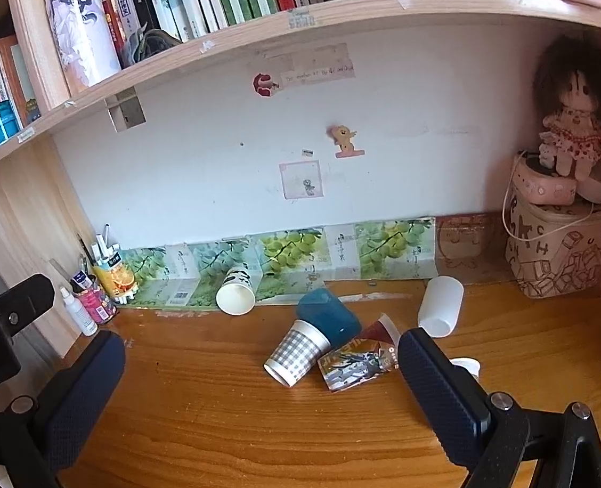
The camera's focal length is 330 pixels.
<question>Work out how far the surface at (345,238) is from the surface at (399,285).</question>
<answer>140 millimeters</answer>
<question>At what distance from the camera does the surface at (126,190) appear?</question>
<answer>652 millimeters</answer>
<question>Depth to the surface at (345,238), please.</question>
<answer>642 millimeters</answer>
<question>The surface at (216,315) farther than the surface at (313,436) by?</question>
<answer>251 millimeters</answer>
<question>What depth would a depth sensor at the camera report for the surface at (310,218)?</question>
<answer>631 millimeters</answer>
